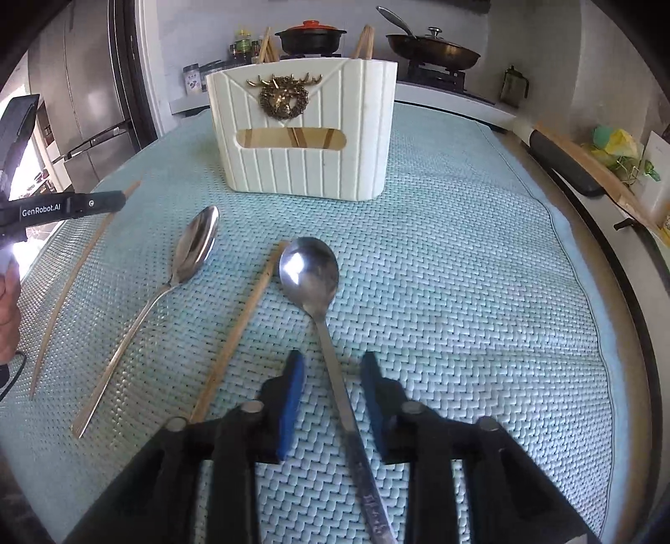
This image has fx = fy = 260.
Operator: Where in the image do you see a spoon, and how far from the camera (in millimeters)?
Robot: column 312, row 272, 152 millimetres
